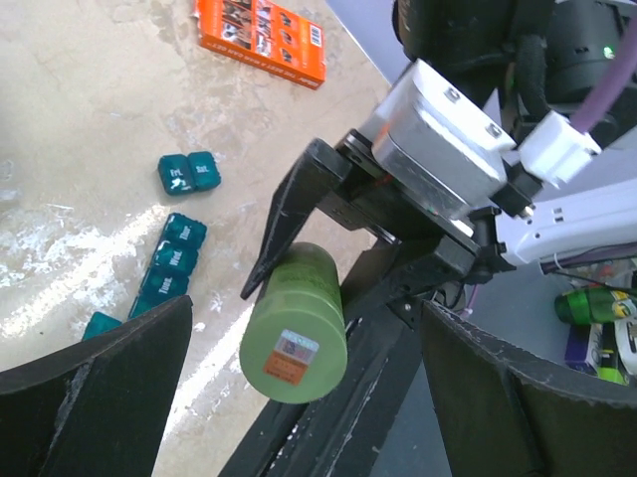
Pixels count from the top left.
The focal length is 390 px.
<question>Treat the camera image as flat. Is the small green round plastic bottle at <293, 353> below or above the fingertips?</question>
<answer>Below.</answer>
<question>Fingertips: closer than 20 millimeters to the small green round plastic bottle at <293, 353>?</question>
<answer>No.</answer>
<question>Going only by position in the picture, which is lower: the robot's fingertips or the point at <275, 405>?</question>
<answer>The point at <275, 405>.</answer>
